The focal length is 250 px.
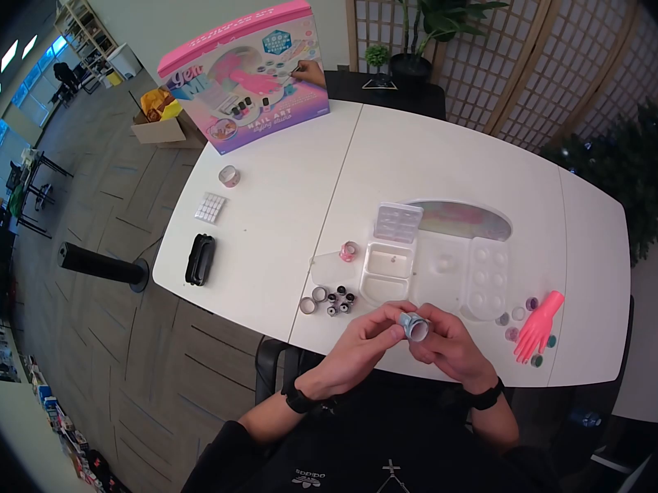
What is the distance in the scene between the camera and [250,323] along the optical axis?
19.06 inches

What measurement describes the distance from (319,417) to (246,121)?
625 mm

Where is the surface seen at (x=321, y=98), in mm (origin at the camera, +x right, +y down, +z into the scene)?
(-20, -358, 538)

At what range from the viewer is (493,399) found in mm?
269

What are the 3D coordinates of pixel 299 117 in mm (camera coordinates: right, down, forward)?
(-76, -325, 576)

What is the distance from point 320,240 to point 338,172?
0.161 metres

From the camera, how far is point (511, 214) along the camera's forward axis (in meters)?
0.425

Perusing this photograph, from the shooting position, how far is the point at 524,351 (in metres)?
0.382

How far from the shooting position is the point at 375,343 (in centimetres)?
27.5

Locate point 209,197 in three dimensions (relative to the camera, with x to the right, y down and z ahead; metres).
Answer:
(-0.293, -0.118, 0.561)

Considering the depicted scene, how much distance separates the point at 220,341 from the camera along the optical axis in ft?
4.156

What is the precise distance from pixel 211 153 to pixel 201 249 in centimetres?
27.6

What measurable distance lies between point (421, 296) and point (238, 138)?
0.557 meters

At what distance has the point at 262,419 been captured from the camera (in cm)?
32.0

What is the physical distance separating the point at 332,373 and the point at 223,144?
22.61 inches

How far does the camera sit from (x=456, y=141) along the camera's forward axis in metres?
0.525

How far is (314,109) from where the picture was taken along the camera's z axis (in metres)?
0.566

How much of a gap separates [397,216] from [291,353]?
50.7 cm
